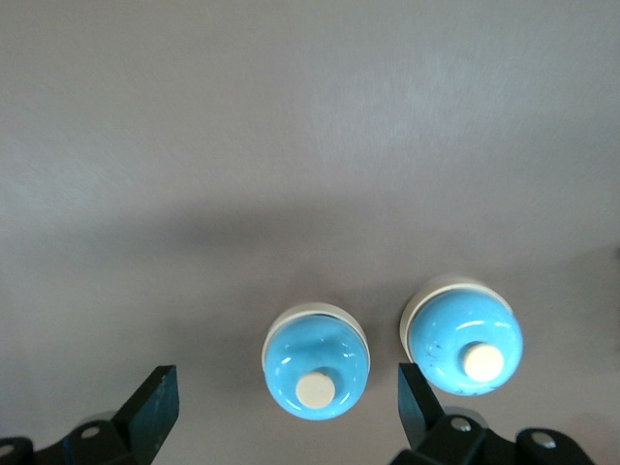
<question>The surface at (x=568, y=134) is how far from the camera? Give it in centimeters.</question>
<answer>20</answer>
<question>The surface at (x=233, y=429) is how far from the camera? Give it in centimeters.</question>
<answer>24</answer>
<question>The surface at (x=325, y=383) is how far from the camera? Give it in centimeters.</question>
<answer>18</answer>
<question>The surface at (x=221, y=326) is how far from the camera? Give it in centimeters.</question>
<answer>23</answer>
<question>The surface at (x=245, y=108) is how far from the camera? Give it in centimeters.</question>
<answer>20</answer>
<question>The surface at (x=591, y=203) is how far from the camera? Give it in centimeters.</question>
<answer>21</answer>
